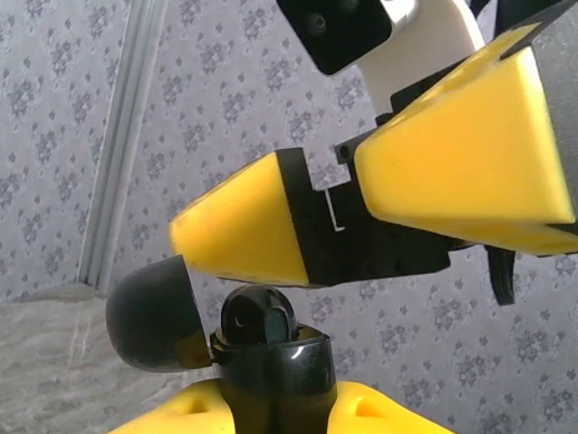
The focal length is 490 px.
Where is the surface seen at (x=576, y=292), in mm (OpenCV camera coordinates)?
(363, 95, 633)

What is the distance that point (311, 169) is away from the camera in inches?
29.19

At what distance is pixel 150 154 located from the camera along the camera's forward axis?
835 mm

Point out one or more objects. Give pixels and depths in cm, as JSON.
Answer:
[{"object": "case lid", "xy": [151, 313], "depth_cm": 9.4}, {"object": "black charging case", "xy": [280, 413], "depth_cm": 8.4}, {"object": "small rounded black bud", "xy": [256, 313], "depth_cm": 8.9}]

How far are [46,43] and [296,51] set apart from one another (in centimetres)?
35.0

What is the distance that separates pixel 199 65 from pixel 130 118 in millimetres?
151

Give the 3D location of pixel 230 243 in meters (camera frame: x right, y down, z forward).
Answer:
(-0.023, 0.010, 0.188)

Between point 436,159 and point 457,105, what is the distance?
0.034ft

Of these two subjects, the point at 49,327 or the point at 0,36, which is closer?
the point at 0,36

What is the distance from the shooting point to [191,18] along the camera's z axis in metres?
0.789

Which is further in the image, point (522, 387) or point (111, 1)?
point (111, 1)

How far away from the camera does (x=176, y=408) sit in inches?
3.29

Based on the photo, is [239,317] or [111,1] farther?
[111,1]

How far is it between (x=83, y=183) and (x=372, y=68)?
2.365ft

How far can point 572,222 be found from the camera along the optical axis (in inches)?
3.50

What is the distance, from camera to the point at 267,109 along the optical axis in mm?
757

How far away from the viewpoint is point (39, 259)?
2.482 ft

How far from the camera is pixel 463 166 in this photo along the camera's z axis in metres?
0.093
